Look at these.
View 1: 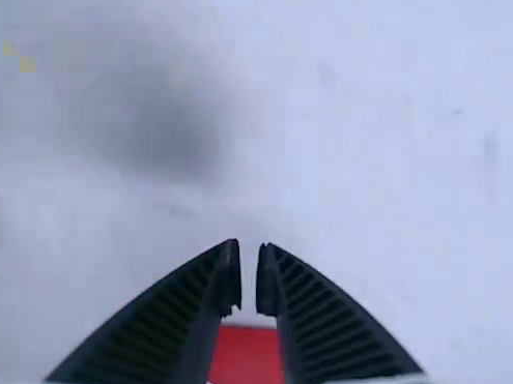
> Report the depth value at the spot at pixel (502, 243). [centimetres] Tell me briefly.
14.5 centimetres.
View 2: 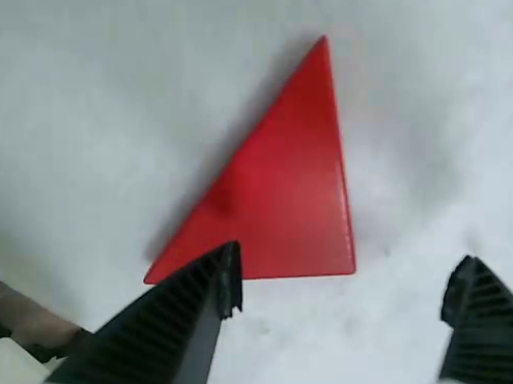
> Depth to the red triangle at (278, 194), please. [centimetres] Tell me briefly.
About 13.3 centimetres from the camera.
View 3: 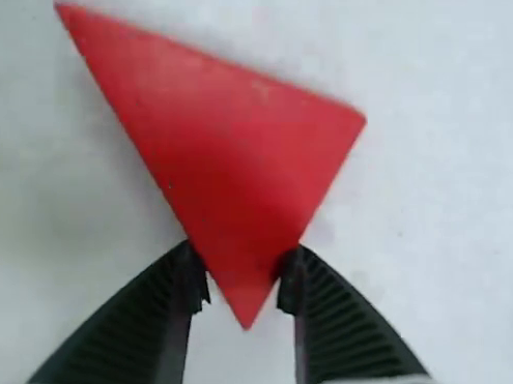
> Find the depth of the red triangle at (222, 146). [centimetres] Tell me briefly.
It's 11.0 centimetres away.
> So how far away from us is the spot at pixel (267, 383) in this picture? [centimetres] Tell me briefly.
It's about 14.4 centimetres away.
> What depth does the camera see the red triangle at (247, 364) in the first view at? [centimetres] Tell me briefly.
About 20.1 centimetres from the camera.
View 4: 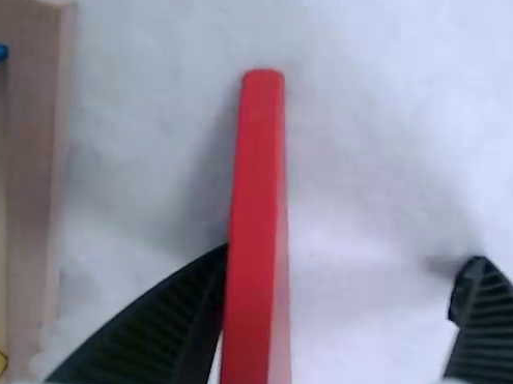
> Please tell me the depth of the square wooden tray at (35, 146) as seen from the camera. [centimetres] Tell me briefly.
Somewhere near 10.0 centimetres.
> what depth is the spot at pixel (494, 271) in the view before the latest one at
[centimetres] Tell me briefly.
The depth is 12.2 centimetres.
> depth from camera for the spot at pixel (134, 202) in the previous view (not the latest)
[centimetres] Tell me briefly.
Roughly 12.2 centimetres from the viewpoint.
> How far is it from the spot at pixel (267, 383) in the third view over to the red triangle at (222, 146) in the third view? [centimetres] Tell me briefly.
~7.8 centimetres
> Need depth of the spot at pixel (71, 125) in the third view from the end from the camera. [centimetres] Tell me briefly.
The depth is 13.7 centimetres.
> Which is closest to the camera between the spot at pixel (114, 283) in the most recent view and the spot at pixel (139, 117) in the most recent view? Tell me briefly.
Looks like the spot at pixel (139, 117) in the most recent view.
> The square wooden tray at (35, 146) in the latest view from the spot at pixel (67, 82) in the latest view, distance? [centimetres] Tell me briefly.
Looks like 1.5 centimetres.
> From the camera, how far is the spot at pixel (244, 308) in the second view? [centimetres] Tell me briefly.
Close to 16.0 centimetres.
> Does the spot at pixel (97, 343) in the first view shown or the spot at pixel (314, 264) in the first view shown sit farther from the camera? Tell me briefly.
The spot at pixel (314, 264) in the first view shown.
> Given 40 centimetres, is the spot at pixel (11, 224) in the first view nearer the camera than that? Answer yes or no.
yes
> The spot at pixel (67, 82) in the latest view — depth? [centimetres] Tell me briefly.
I'd say 9.6 centimetres.
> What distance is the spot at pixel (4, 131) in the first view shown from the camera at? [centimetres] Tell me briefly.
13.6 centimetres from the camera.
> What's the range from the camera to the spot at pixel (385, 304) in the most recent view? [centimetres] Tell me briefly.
Close to 11.9 centimetres.
